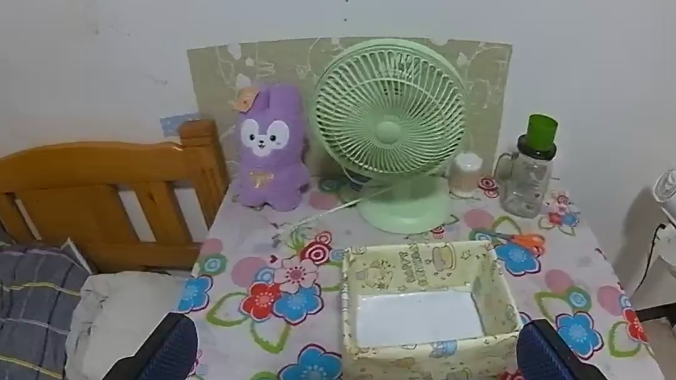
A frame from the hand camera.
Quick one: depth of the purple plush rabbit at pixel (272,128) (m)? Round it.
0.65 m
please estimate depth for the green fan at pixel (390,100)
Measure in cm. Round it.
46 cm
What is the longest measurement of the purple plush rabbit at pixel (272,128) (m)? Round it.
0.22 m
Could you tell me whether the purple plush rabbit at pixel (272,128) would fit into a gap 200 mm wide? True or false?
true
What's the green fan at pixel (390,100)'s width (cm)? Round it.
21 cm
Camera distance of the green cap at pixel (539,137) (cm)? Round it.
58 cm
